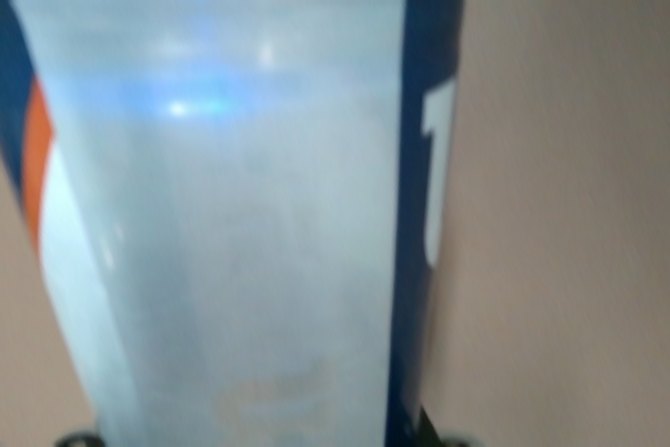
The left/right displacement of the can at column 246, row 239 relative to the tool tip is 0.004 meters left.
